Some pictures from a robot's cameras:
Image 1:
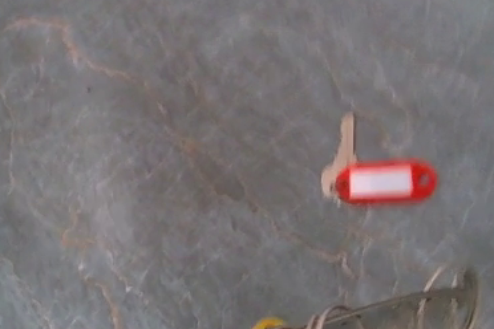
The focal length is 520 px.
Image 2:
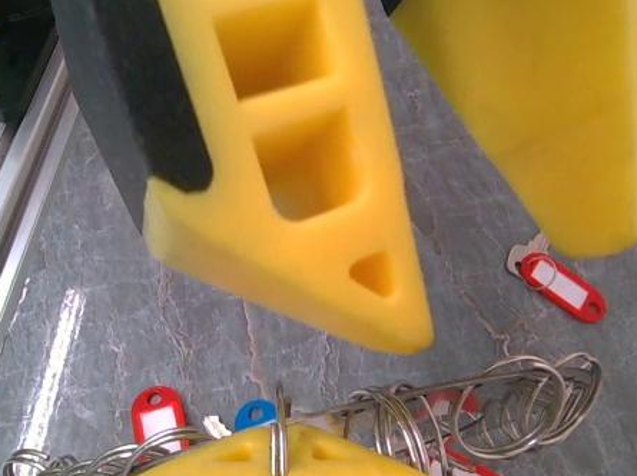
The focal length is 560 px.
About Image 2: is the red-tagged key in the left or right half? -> right
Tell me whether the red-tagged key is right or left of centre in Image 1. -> right
